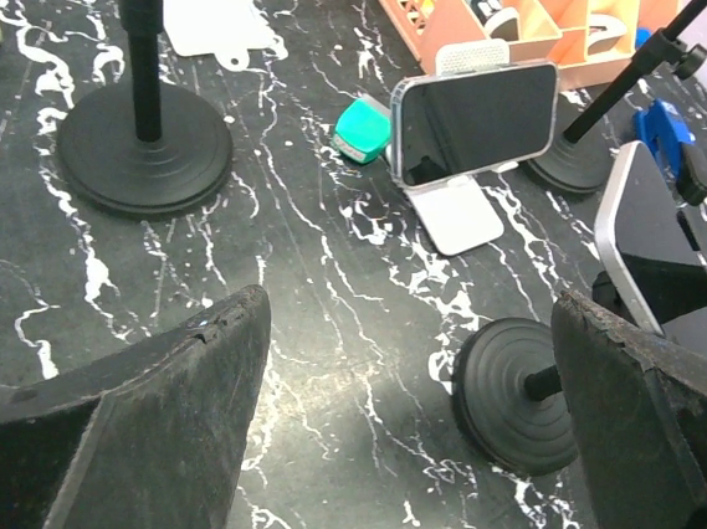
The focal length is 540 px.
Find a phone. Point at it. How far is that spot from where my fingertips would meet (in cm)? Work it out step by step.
Where the fingertips would meet: pixel (409, 300), depth ~ 14.9 cm
Phone: pixel (472, 119), depth ~ 38.0 cm
Forward = object depth - fingertip depth = 38.0 - 14.9 = 23.1 cm
Right of the fingertips ~ 4.1 cm
Down from the fingertips ~ -10.0 cm
Straight-line distance = sqrt(forward**2 + right**2 + down**2) = sqrt(23.1**2 + 4.1**2 + (-10.0)**2) = 25.5 cm
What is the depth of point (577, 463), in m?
0.39
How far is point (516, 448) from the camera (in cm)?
36.4
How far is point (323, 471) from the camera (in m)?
0.33
